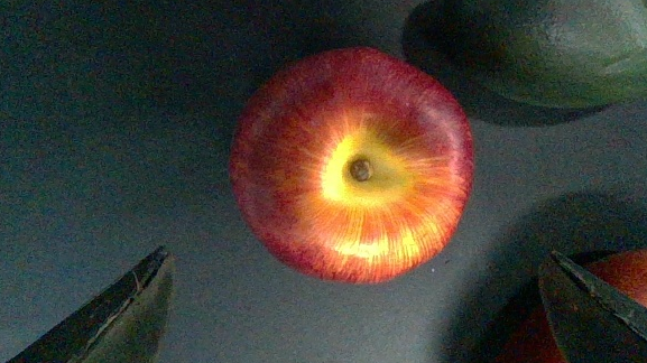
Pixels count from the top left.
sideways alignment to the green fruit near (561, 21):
right: 7.4 centimetres
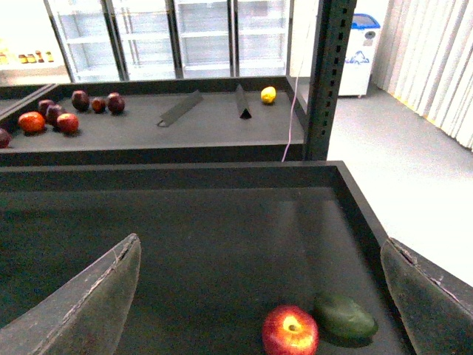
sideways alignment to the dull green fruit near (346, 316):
right: 15.9 centimetres
